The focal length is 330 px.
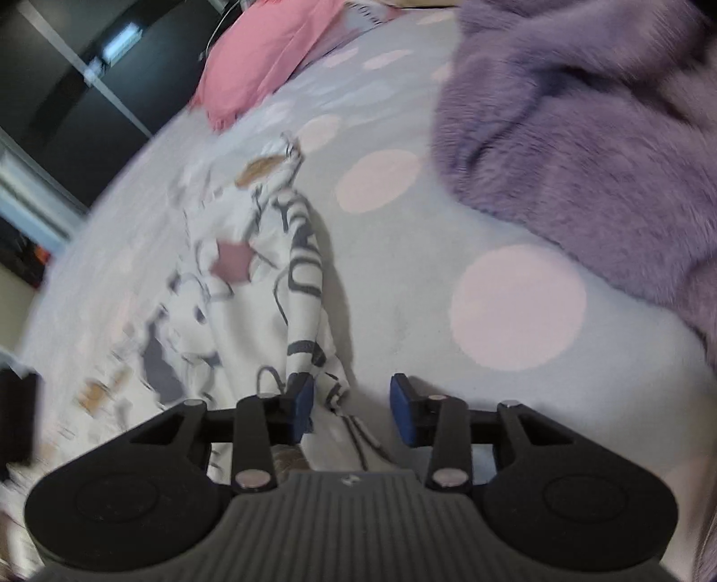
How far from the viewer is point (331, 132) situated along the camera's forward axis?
0.329 m

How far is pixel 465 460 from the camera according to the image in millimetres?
64

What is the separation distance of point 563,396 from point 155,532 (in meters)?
0.150

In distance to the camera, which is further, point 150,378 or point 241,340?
point 150,378

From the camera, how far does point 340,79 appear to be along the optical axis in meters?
0.412

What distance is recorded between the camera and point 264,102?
527mm

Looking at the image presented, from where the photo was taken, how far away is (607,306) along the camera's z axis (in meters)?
0.129

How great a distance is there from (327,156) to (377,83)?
5.65 inches

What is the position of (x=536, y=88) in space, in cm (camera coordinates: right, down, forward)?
(10.5, -12.4, 14.4)

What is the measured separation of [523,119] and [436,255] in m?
0.098

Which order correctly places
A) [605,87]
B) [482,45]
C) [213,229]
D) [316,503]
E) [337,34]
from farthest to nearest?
1. [337,34]
2. [213,229]
3. [482,45]
4. [605,87]
5. [316,503]

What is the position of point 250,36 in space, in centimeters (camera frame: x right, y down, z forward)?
(-20.6, -53.2, 49.2)

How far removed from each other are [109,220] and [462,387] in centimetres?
104.0

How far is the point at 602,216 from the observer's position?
0.405ft

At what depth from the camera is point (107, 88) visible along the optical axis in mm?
1408

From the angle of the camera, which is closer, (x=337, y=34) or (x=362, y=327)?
(x=362, y=327)

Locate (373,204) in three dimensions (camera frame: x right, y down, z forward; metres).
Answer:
(0.014, -0.071, 0.237)

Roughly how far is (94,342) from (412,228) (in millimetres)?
486

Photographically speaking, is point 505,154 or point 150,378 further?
point 150,378

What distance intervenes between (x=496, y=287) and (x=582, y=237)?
2.09 inches

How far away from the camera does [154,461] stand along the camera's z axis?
5.6cm

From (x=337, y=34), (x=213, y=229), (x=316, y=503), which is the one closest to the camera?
(x=316, y=503)

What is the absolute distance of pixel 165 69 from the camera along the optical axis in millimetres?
1524
